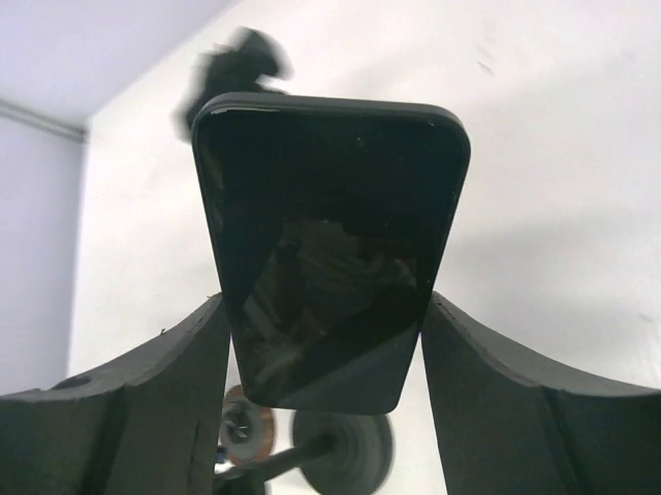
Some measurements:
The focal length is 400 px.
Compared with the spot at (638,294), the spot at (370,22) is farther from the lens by 17 centimetres.
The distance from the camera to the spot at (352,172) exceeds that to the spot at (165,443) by 3 centimetres.
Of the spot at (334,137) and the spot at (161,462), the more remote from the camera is the spot at (334,137).
